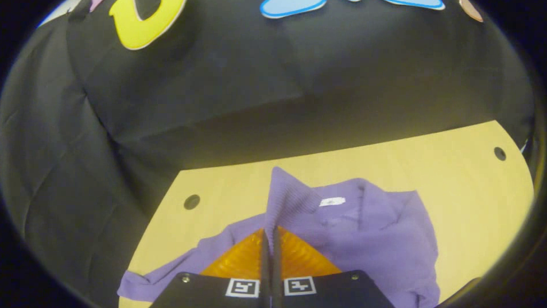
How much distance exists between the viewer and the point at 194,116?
461 mm

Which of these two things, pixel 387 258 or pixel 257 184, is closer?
pixel 387 258

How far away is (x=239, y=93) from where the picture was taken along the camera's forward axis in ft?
1.278

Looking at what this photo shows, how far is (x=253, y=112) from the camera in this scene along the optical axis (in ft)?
1.390

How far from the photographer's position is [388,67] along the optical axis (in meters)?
0.280

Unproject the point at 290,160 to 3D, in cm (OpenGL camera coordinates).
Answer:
(4.7, -2.1, -49.9)

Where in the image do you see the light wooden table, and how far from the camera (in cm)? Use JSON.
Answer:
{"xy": [417, 162], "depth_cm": 33.0}

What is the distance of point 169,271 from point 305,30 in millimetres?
619

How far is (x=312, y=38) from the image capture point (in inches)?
10.66

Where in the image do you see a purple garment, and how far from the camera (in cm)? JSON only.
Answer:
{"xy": [383, 237], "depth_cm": 23.2}

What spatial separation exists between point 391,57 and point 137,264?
84.0 centimetres

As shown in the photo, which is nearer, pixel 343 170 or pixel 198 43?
pixel 198 43

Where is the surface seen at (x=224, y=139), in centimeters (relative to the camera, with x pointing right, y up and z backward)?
(-14.0, 4.7, -50.7)

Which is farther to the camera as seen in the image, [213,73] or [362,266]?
[213,73]

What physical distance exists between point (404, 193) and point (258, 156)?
40.3 cm

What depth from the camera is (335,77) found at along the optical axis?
326mm

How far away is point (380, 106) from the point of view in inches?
14.03

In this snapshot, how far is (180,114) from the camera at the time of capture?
0.460 m

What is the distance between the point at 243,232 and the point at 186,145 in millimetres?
380
